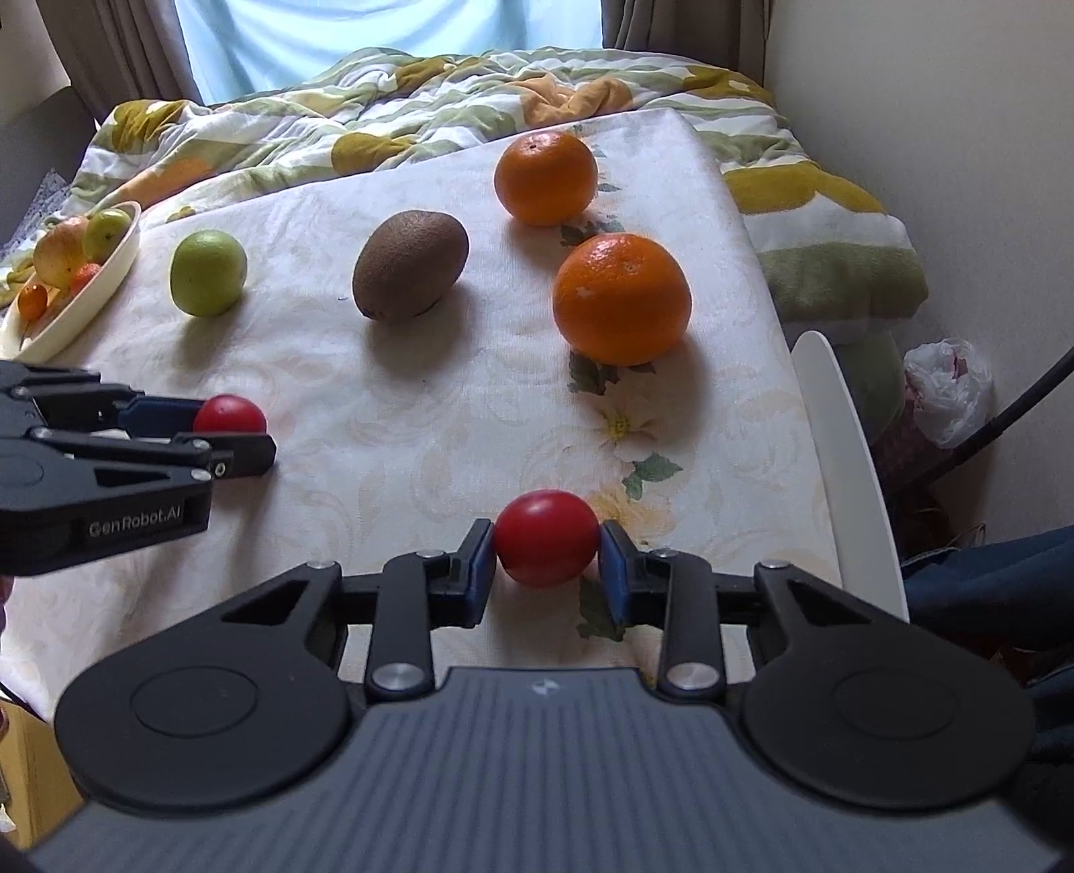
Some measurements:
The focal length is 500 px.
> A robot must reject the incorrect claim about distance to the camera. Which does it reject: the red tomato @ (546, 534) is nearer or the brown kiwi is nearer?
the brown kiwi is nearer
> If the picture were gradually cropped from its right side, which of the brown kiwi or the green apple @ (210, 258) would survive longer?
the green apple
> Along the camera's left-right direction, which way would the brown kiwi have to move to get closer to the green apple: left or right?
left
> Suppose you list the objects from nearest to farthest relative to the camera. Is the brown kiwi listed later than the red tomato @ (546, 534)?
yes
